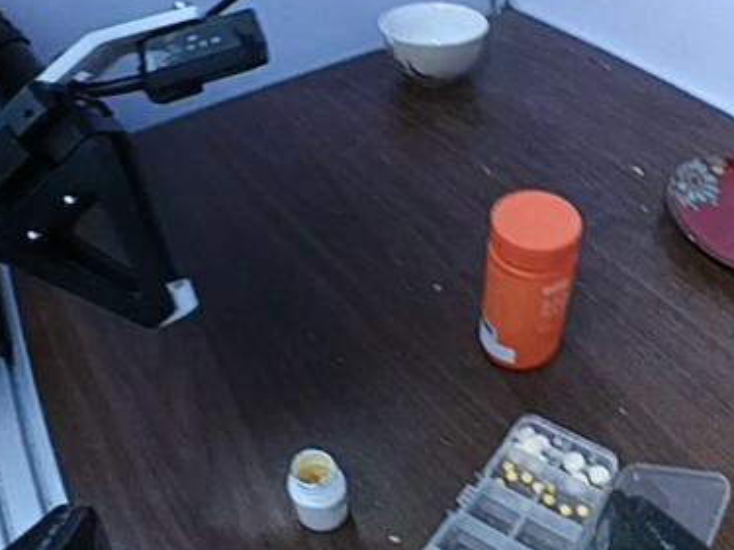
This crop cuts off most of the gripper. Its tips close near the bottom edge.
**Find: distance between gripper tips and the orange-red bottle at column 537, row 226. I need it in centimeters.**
I estimate 29.0 centimeters.

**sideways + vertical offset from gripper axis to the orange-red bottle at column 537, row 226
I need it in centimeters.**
It's 10.7 centimeters to the right and 7.5 centimeters down in the gripper's frame.

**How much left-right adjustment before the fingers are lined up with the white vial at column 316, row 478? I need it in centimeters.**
About 1.5 centimeters to the left, I think.

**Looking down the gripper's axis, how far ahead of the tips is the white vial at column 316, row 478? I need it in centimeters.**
It's 17.2 centimeters.

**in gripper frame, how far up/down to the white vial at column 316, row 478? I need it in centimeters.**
The TCP, moving up or down in the gripper's own frame to center on the white vial at column 316, row 478, needs to go 17.6 centimeters down.

